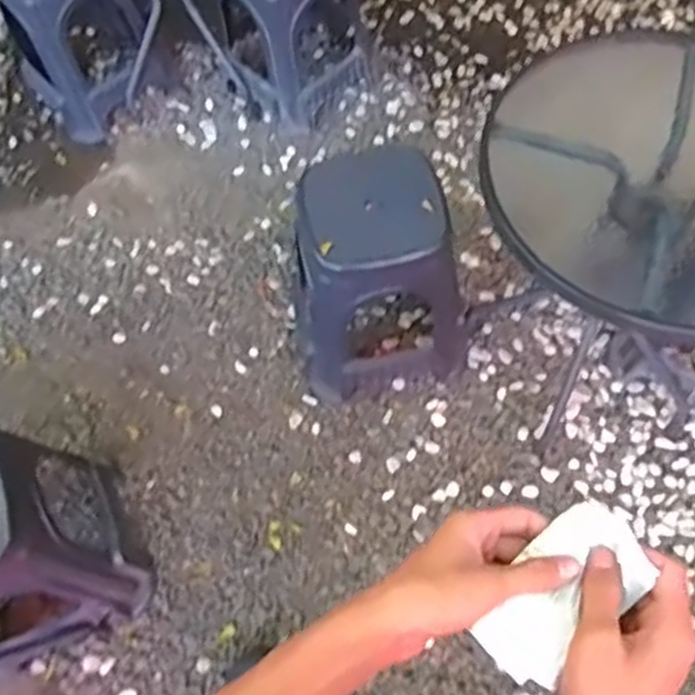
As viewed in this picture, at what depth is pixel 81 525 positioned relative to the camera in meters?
1.621

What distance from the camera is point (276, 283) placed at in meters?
1.906

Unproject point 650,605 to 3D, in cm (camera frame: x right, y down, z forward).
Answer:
(18.4, 15.7, 44.1)

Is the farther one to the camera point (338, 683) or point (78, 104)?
point (78, 104)

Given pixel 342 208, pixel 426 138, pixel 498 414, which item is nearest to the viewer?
pixel 342 208

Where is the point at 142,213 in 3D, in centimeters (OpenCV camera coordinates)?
(-60.4, -39.5, 214.4)

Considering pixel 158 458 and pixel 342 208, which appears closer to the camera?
pixel 342 208

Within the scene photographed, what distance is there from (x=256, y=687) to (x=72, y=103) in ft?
7.037

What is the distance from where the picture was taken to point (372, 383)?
1.706m

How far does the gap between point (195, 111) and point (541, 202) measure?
140.0 cm

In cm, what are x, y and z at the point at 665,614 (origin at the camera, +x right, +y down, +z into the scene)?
(18.6, 15.6, 42.6)

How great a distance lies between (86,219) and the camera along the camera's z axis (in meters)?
2.119

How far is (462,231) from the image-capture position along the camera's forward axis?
6.401 ft

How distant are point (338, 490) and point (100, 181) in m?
1.233

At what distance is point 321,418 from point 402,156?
25.09 inches

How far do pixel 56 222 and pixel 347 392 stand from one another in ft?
3.411

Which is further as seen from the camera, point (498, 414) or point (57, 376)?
point (57, 376)

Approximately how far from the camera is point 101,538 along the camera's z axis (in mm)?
1620

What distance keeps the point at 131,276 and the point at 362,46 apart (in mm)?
1022

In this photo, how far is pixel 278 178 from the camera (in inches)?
83.24

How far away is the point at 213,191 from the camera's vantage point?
2.107 meters

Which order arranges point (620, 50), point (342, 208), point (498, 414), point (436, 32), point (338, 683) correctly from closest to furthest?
1. point (338, 683)
2. point (620, 50)
3. point (342, 208)
4. point (498, 414)
5. point (436, 32)

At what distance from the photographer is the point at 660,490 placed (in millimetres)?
1582
